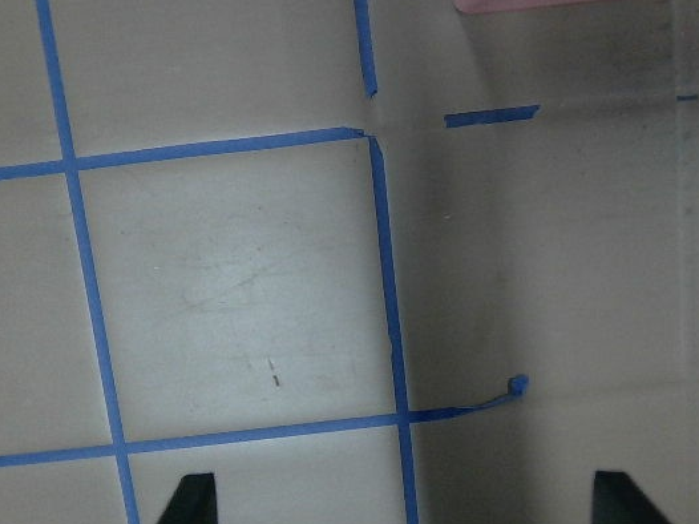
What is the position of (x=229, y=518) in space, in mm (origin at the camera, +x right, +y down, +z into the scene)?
(-104, 221, 534)

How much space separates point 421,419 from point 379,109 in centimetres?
25.7

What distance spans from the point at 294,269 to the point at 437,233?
0.391 ft

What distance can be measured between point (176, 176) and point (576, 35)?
32.8 cm

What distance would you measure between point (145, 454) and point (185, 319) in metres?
0.12

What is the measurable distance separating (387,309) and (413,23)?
0.735 ft

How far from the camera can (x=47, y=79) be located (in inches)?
18.75

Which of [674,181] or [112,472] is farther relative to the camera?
[112,472]

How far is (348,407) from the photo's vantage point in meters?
0.52

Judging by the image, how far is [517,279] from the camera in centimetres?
49.9

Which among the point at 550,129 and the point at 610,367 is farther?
the point at 610,367

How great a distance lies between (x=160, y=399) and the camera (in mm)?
517

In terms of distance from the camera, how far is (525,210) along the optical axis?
49.0 centimetres

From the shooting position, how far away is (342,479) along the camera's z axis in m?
0.53

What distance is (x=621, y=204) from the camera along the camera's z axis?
1.601ft

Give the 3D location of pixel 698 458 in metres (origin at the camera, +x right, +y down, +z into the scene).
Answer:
(0.298, 0.168, 0.522)

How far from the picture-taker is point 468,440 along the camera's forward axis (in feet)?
1.71

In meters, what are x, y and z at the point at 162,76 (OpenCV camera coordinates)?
(-0.143, -0.143, 0.475)

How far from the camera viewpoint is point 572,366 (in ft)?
1.67

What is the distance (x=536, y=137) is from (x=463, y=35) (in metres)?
0.10
